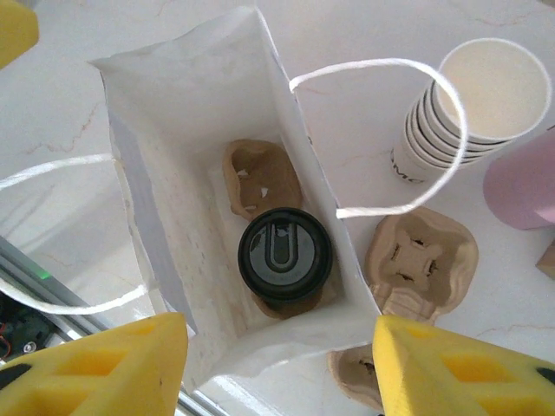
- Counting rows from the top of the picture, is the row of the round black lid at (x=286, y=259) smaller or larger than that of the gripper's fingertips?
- smaller
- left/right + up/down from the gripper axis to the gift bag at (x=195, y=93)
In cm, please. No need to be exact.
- left 7 centimeters, up 3 centimeters
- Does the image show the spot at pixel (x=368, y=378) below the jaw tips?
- yes
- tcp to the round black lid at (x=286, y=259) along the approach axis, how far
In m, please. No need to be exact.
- 0.18 meters
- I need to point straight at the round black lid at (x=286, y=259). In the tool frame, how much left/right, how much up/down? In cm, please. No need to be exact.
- right 1 centimeter, then down 10 centimeters
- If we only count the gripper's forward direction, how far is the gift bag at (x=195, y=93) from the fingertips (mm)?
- 213 millimeters
